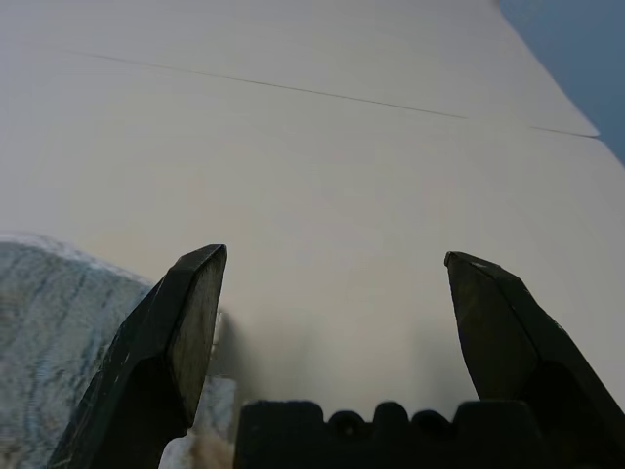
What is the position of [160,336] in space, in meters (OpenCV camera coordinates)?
(-0.028, 0.019, 0.073)

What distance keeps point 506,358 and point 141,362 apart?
0.253ft

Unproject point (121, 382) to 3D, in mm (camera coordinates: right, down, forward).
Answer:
(-32, 25, 65)

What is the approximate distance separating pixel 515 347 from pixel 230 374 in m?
0.113

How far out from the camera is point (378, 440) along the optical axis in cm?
5.7

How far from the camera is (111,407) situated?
2.38 inches

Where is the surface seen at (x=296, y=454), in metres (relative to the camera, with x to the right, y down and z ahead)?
(-0.002, 0.032, 0.055)

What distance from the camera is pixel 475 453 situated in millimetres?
56

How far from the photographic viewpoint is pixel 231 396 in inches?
5.94

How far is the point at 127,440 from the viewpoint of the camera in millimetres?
63

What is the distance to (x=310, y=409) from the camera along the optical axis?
62 millimetres

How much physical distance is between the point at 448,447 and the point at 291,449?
23 mm

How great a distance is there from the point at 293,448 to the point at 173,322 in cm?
3.5

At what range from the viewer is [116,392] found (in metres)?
0.063

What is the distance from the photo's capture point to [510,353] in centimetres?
8.5

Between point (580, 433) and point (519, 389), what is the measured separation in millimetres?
13

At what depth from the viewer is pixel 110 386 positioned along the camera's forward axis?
6.5cm
